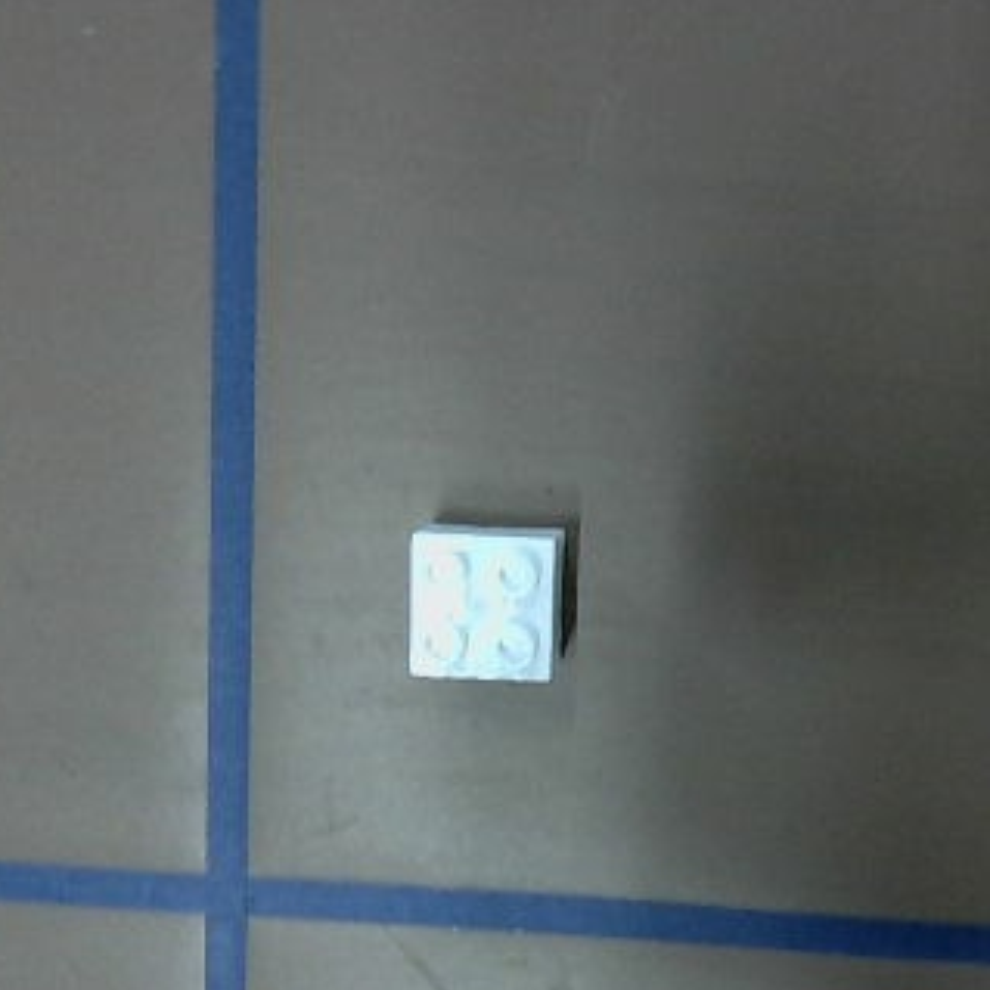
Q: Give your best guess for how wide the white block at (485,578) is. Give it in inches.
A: 1.3 inches
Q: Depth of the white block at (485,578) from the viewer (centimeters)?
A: 32.1 centimeters
